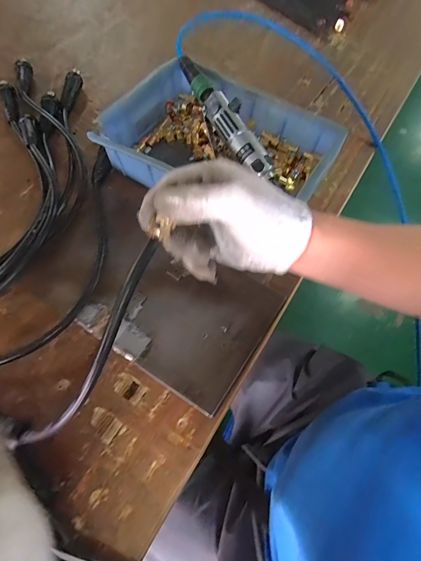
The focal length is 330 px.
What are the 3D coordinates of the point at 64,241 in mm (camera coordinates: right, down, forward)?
(-195, -51, 439)

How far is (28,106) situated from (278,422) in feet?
2.18

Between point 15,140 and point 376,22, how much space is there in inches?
39.18

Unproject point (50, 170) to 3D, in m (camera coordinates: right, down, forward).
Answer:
(-0.221, -0.151, 0.455)

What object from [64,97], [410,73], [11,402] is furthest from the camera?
[410,73]

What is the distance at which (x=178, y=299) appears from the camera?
40.5 cm

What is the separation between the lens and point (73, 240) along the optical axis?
438 mm

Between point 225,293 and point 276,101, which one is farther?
point 276,101

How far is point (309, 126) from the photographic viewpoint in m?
0.48

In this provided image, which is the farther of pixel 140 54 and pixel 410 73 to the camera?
pixel 410 73

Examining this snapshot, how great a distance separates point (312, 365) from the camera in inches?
21.83

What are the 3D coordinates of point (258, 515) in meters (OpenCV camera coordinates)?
(0.068, 0.333, 0.466)

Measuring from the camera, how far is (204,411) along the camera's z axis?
354 millimetres

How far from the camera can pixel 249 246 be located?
0.902 ft

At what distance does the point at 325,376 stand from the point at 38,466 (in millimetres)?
417

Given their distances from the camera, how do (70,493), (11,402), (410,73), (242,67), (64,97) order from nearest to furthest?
(70,493) → (11,402) → (64,97) → (242,67) → (410,73)

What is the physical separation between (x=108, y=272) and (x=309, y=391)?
369 millimetres

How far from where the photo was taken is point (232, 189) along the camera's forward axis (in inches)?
9.84

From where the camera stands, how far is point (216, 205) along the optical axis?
0.825 ft

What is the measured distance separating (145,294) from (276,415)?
0.31 metres

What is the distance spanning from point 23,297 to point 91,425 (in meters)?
0.18

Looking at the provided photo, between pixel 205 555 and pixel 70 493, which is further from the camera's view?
pixel 205 555

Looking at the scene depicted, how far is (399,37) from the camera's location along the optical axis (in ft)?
3.21
